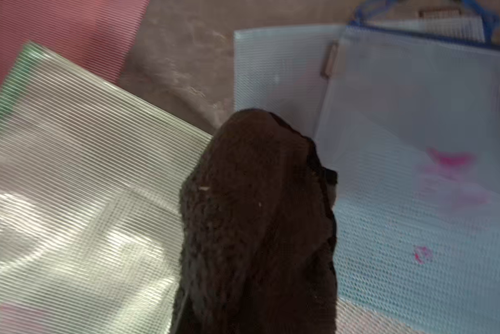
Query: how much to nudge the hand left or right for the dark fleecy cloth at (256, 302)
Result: right: 0.009 m
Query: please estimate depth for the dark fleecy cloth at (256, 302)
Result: approximately 0.080 m
